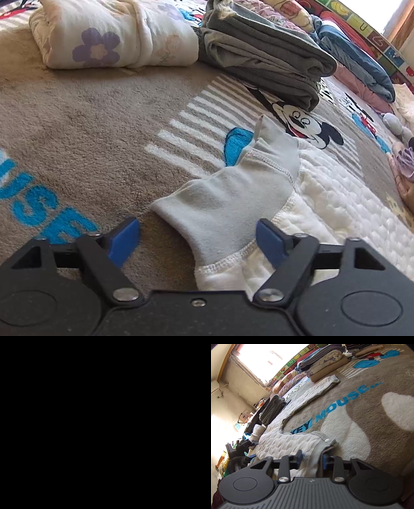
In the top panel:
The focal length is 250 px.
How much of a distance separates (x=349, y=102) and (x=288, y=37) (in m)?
0.532

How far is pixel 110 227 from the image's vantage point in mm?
137

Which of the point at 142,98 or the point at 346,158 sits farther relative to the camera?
the point at 346,158

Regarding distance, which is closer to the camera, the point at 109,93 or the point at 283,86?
the point at 109,93

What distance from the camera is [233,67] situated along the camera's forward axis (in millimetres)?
367

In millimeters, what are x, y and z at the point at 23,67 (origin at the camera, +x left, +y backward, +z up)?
(191, -188, 107)

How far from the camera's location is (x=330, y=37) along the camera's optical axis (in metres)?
0.962

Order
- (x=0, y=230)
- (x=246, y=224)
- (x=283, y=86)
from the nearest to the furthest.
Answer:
(x=0, y=230) → (x=246, y=224) → (x=283, y=86)

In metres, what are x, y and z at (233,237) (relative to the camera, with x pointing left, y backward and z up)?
(-0.017, -0.153, -0.044)

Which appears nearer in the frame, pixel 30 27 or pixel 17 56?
pixel 17 56

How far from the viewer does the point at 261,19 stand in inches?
14.84

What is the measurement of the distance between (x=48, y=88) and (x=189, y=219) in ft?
0.584

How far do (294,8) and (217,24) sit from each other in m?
0.999

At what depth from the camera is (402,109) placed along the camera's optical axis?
1021 mm

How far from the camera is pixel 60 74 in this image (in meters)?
0.206

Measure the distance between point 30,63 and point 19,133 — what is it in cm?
11.1

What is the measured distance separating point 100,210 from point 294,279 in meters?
0.119

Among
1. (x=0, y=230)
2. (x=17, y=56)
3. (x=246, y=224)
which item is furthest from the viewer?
(x=17, y=56)

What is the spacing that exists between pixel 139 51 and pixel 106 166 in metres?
0.155

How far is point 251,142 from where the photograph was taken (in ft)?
0.796

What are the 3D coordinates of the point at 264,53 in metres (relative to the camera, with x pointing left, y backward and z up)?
(-0.093, -0.352, 0.181)

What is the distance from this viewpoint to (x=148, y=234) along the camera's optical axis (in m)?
0.145

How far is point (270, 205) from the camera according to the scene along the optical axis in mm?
185
